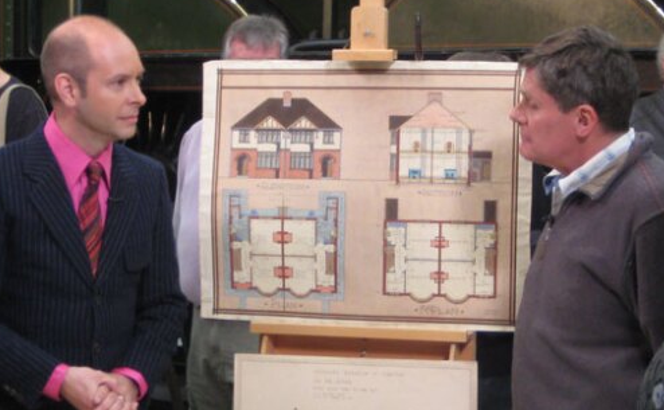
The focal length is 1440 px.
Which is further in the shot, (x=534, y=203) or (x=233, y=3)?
(x=233, y=3)

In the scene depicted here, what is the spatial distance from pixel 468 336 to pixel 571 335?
2.06ft

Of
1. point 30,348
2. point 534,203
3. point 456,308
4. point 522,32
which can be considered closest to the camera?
point 30,348

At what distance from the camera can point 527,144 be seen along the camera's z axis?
256 centimetres

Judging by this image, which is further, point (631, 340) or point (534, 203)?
point (534, 203)

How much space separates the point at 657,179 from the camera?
2426 mm

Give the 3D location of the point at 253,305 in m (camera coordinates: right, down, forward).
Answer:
(-0.17, 0.22, 3.18)

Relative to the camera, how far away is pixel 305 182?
3139 millimetres

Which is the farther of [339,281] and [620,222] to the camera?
[339,281]

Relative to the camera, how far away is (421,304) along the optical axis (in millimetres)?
3067

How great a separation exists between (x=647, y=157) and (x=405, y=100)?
2.35 feet

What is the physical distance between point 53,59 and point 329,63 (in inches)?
29.7

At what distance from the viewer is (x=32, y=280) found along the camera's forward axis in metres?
2.44

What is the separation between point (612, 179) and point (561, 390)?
37cm

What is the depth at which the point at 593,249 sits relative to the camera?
2.40 m

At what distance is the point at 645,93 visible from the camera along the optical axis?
16.4 feet

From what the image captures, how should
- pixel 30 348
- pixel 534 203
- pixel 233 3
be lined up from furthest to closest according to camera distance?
1. pixel 233 3
2. pixel 534 203
3. pixel 30 348

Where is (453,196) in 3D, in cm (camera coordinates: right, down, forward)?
(26, -2, 304)

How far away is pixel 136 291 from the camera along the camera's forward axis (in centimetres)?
256

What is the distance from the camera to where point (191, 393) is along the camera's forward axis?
153 inches

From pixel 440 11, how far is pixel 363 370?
2.57 meters

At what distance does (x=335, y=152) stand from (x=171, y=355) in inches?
26.6

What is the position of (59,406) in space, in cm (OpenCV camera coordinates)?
(-45, 34, 243)
